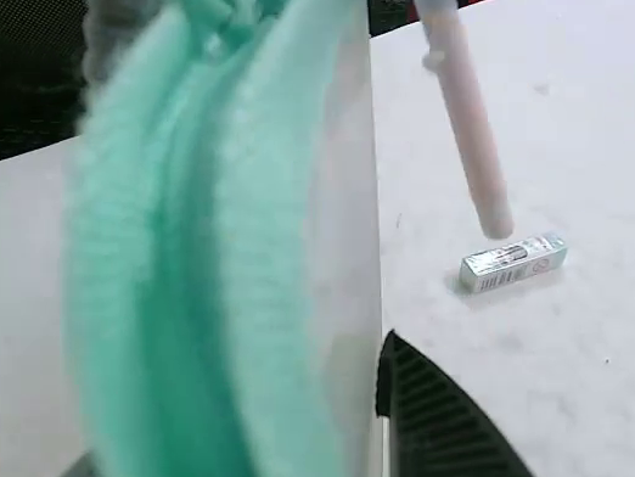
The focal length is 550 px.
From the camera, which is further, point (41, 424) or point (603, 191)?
point (603, 191)

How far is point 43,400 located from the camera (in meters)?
0.28

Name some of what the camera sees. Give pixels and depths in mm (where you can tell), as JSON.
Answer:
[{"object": "small silver box", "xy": [512, 263], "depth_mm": 313}, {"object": "teal zipper", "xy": [208, 250]}]

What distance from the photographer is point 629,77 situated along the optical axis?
47.0 centimetres

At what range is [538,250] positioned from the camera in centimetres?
31.8

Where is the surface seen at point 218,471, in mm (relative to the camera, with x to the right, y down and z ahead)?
(-20, 47, 109)

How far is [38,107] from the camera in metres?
0.67

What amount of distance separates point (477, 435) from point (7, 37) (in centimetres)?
69.3

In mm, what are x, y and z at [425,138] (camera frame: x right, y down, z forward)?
(83, -77, 427)

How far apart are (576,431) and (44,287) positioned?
30.3 cm

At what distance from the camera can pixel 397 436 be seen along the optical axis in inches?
5.83

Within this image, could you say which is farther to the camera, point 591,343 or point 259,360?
point 591,343

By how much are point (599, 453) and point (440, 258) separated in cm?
13.0

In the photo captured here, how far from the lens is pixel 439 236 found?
0.35m

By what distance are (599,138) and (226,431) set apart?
1.288 ft

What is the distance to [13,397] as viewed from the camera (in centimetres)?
28.2

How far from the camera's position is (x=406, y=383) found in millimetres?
173

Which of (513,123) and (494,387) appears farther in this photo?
(513,123)
